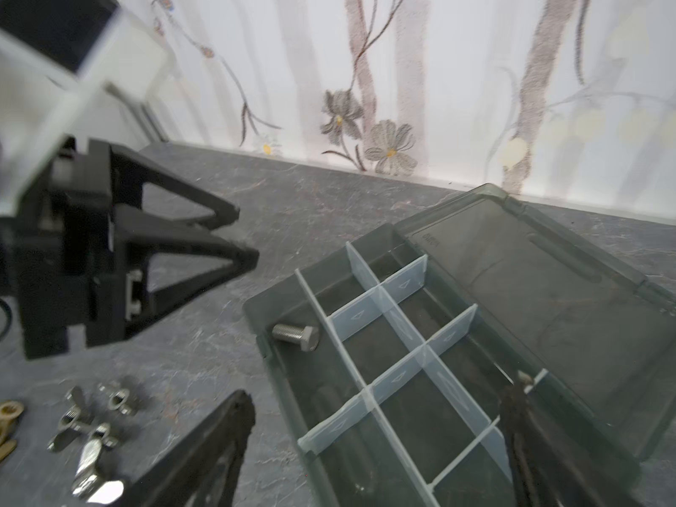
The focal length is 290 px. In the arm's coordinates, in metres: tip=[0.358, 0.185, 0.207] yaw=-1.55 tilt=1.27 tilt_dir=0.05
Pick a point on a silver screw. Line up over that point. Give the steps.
Silver screw: at (287, 333)
Spot straight below the gripper: (392, 500)
Offset right in the picture ~ -0.106 m
Offset up in the picture ~ 0.131 m
Picture right, in the arm's axes = (cos(yaw), sin(yaw)) = (cos(-1.55), sin(-1.55)) = (0.021, -1.000)
Picture up, in the arm's axes = (-sin(yaw), cos(yaw)) = (1.000, 0.021)
Move = offset right * picture right + offset up * picture up = -0.106 * (0.021, -1.000) + 0.131 * (1.000, 0.021) = (0.129, 0.109) m
Target = tip + move = (0.358, 0.185) + (0.129, 0.109) = (0.487, 0.294) m
Distance to move = sqrt(0.129**2 + 0.109**2) = 0.169 m
Lined up before the move (within 0.02 m)? 0.169 >= 0.02, so no
